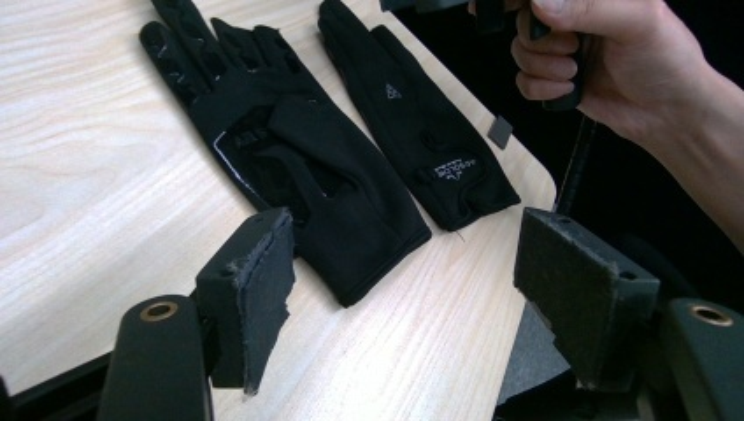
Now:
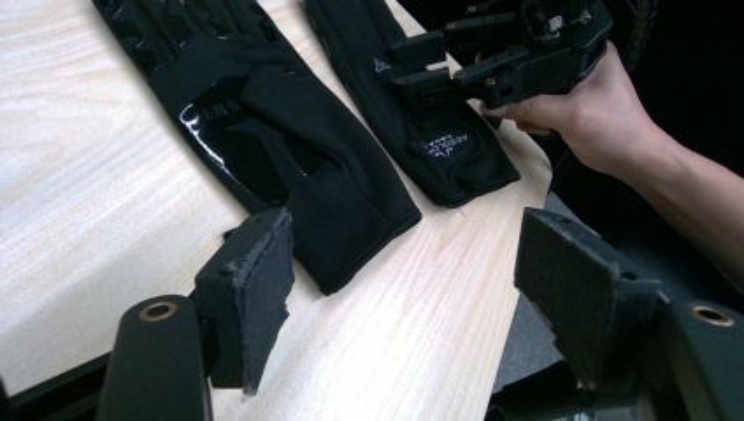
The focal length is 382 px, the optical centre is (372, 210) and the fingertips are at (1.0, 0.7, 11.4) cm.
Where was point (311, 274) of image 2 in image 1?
[331, 288]
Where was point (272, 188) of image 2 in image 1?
[297, 208]
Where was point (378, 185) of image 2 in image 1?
[391, 205]
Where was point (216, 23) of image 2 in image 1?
[246, 58]
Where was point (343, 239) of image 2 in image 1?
[360, 256]
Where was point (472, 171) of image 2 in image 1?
[479, 193]
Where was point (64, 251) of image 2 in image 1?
[118, 266]
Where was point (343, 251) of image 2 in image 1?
[360, 267]
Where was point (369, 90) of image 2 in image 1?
[383, 115]
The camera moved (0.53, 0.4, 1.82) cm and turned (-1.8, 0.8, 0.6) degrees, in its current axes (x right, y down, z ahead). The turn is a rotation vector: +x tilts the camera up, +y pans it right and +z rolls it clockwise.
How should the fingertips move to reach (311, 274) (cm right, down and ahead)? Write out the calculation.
Match in image 1: (331, 288)
Lens distortion: small
With the camera's turn undone = (331, 288) rotated by (1.8, -0.8, -0.6) degrees = (327, 276)
Parallax in x = 327 - 311 = 16 px
Pixels from centre = 327 - 372 = -45 px
Depth = (focal length * move right - pixels from centre * move ahead) / parallax = (382 * 0.53 - (-45) * 1.82) / 16 = (202.46 - (-81.9)) / 16 = 284.36 / 16 = 17.8 cm
Right of the camera = (x - centre x) * depth / focal length = (311 - 372) * 17.8 / 382 = -2.8 cm
Down from the camera = (y - centre y) * depth / focal length = (274 - 210) * 17.8 / 382 = 3.0 cm
Offset = (right, down, depth) - fingertips = (-2.8, 3.0, 17.8) - (1.0, 0.7, 11.4) = (-3.8, 2.3, 6.4) cm
Would closing now pinch that exact spot? no
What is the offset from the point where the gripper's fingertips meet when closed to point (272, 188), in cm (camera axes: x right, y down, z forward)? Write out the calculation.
Match in image 1: (297, 208)
Lens distortion: small
With the camera's turn undone = (297, 208) rotated by (1.8, -0.8, -0.6) degrees = (291, 197)
Parallax in x = 291 - 272 = 19 px
Pixels from centre = 291 - 372 = -81 px
Depth = (focal length * move right - pixels from centre * move ahead) / parallax = (382 * 0.53 - (-81) * 1.82) / 19 = (202.46 - (-147.42)) / 19 = 349.88 / 19 = 18.4 cm
Right of the camera = (x - centre x) * depth / focal length = (272 - 372) * 18.4 / 382 = -4.8 cm
Down from the camera = (y - centre y) * depth / focal length = (188 - 210) * 18.4 / 382 = -1.1 cm
Offset = (right, down, depth) - fingertips = (-4.8, -1.1, 18.4) - (1.0, 0.7, 11.4) = (-5.8, -1.8, 7.0) cm
Would closing now pinch that exact spot? no
